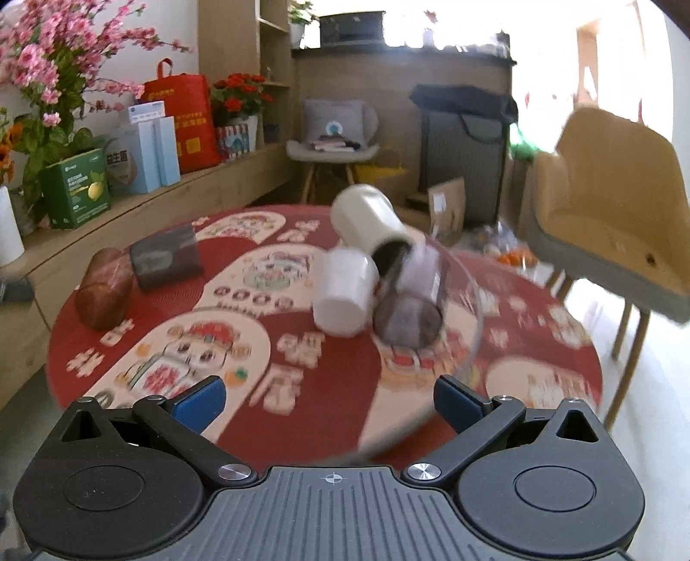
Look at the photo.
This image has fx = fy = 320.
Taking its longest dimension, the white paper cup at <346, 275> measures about 3.5 inches.
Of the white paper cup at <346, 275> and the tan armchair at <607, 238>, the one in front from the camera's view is the white paper cup.
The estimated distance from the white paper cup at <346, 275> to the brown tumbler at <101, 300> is 10.4 inches.
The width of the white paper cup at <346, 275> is 2.1 inches.
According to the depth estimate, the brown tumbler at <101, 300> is 11.1 inches from the camera.
